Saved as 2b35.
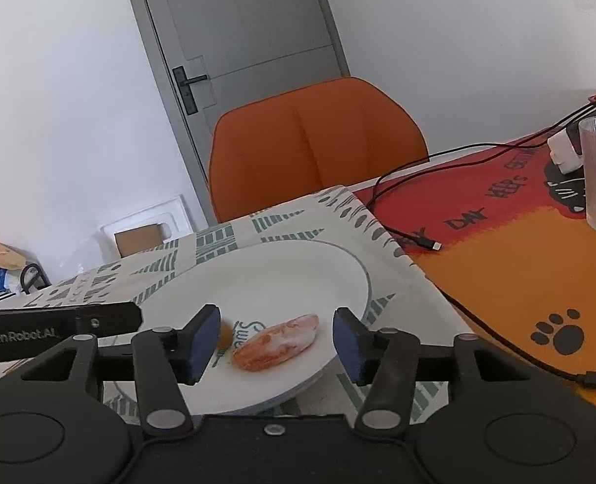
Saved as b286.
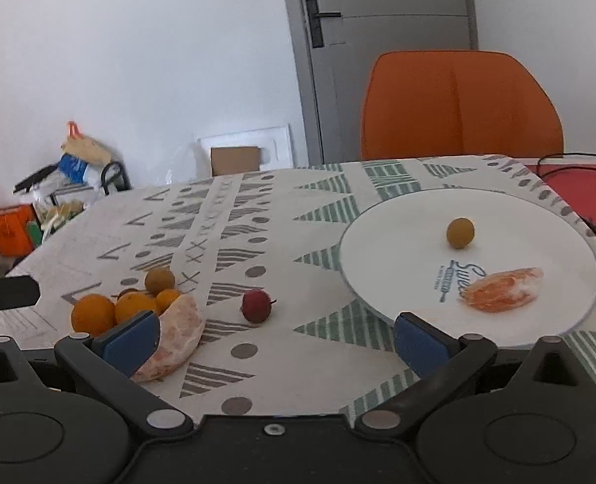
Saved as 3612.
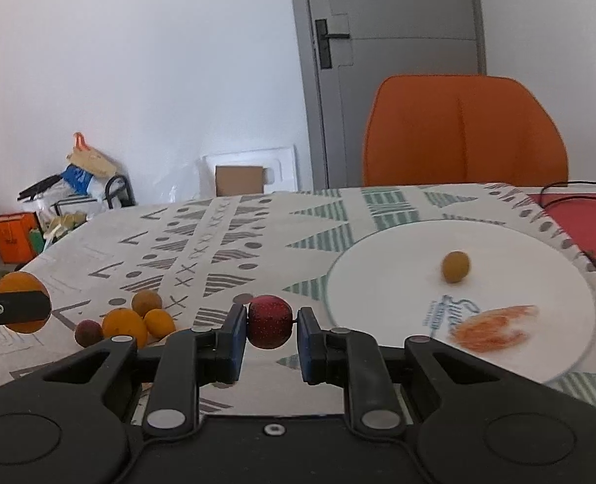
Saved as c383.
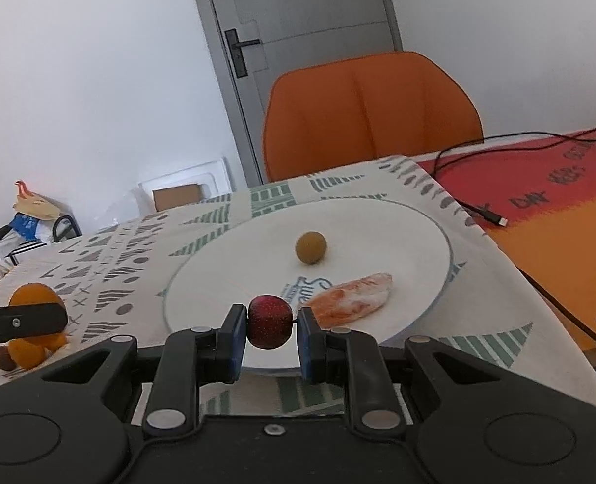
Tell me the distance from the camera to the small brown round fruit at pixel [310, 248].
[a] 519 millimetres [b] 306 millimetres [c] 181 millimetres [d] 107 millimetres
b
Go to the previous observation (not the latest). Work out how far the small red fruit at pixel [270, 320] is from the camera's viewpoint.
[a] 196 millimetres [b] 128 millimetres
b
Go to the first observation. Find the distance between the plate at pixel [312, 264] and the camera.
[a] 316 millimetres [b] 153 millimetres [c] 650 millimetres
a
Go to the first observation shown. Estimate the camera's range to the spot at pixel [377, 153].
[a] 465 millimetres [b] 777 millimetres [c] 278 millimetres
b
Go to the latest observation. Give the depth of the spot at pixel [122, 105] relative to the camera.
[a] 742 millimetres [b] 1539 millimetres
b
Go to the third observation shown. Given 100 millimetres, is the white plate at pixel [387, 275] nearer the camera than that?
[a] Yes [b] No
b
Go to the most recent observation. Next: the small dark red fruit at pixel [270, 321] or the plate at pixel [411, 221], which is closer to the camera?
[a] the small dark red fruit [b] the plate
a
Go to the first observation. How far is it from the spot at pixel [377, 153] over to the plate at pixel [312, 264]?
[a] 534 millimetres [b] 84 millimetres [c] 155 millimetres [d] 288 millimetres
a
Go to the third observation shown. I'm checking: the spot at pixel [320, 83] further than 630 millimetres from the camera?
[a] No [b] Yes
b
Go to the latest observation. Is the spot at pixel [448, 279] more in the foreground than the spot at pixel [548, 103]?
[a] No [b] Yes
b
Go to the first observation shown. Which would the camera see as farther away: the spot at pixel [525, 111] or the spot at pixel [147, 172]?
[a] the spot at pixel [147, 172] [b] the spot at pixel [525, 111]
a
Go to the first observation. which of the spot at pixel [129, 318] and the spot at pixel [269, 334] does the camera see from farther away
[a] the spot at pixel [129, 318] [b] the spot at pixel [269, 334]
b
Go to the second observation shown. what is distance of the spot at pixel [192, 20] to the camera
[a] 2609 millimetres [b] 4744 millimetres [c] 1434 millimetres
c
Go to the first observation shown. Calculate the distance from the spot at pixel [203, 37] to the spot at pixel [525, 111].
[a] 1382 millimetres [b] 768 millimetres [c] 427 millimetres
a
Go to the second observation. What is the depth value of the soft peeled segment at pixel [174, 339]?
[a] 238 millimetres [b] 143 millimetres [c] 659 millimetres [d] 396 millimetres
a
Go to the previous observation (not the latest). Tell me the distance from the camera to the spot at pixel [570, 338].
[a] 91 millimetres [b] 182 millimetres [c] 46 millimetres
b
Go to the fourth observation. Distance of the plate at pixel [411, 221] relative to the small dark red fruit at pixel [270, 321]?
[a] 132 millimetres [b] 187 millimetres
b
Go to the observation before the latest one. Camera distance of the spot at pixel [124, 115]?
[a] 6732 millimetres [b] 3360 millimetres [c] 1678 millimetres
c
